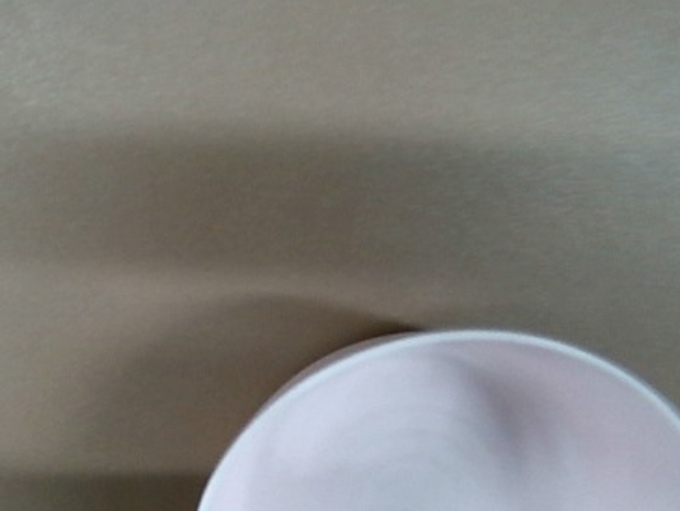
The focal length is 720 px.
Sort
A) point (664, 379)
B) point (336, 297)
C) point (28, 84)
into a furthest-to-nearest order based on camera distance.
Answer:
point (664, 379) > point (336, 297) > point (28, 84)

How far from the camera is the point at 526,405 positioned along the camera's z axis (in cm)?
18.5

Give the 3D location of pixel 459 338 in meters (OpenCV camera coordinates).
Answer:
(0.027, 0.019, 0.170)

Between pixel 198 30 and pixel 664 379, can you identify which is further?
pixel 664 379

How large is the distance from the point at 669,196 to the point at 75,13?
14.9cm

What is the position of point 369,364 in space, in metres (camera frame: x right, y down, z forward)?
(0.007, 0.027, 0.178)

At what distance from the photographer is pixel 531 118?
0.600 ft

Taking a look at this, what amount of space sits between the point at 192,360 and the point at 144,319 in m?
0.016

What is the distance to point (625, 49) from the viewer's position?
0.186m

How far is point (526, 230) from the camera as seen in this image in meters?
0.187

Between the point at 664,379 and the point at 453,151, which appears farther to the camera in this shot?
the point at 664,379

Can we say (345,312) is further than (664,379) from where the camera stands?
No

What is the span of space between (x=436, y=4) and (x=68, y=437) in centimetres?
13.3

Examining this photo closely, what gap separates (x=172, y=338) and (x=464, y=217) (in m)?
0.077

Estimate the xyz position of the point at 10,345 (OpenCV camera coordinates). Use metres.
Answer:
(-0.077, 0.021, 0.160)

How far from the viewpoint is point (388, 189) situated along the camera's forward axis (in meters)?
0.177

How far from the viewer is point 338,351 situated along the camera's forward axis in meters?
0.177

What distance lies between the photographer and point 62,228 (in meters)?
0.160

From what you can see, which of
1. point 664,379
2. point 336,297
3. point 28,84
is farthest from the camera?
point 664,379

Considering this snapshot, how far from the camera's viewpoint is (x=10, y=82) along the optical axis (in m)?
0.153

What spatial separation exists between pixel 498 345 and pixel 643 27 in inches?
3.24

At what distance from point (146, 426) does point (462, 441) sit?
81mm

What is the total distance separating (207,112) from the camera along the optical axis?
0.164 meters
